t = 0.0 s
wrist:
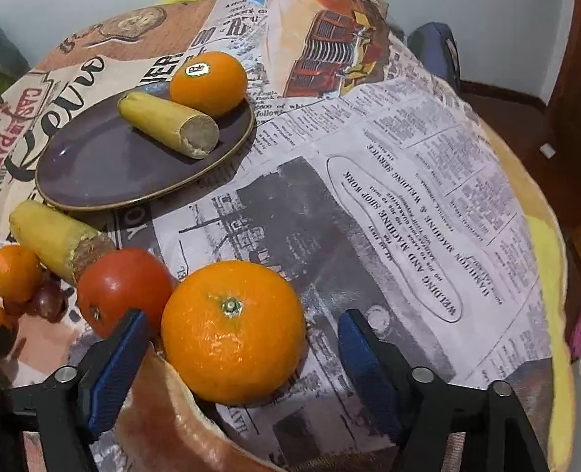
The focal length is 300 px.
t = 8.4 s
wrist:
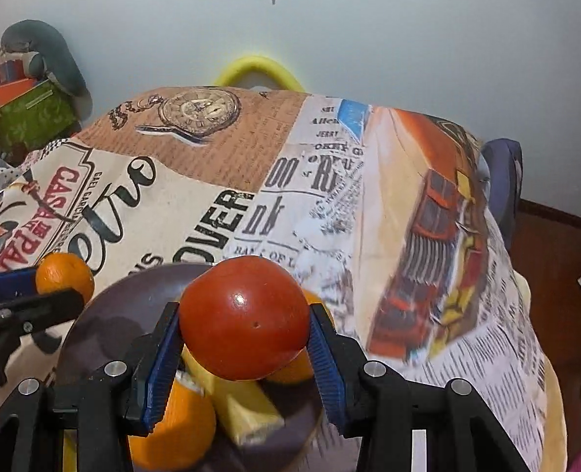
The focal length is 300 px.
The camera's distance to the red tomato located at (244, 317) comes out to 10cm.
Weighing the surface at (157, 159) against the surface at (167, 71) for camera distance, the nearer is the surface at (157, 159).
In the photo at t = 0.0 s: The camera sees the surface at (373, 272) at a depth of 16cm.
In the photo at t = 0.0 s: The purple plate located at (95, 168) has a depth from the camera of 21cm.
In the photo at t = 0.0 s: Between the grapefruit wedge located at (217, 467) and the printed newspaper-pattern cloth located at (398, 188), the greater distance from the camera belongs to the printed newspaper-pattern cloth.
